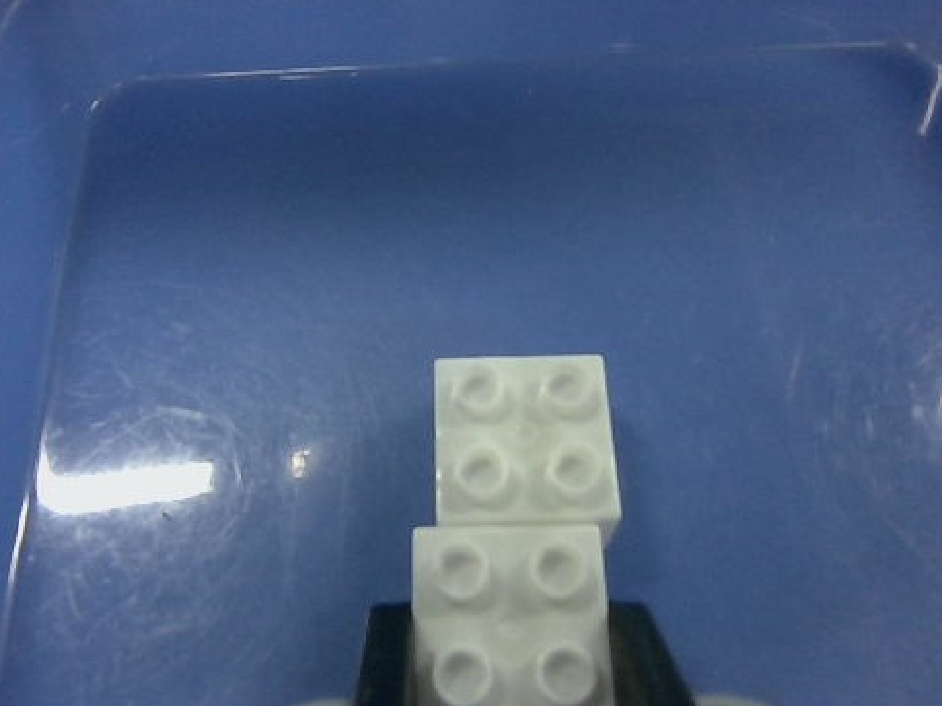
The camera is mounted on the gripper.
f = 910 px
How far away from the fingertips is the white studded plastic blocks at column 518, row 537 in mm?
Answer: Estimated at 25 millimetres.
